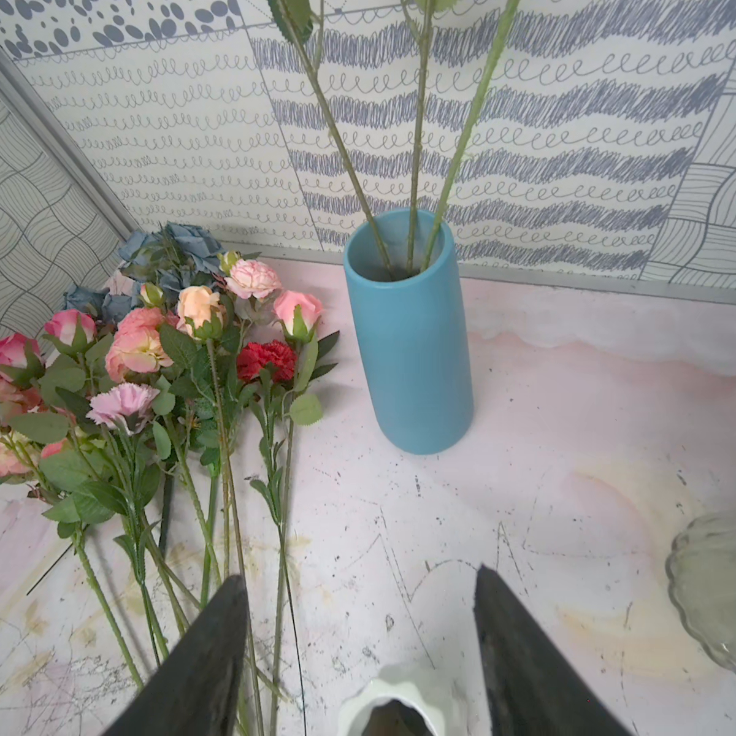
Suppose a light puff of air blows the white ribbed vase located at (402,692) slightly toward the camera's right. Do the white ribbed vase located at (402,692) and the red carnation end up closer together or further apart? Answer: further apart
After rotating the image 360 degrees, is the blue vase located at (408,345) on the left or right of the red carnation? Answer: right
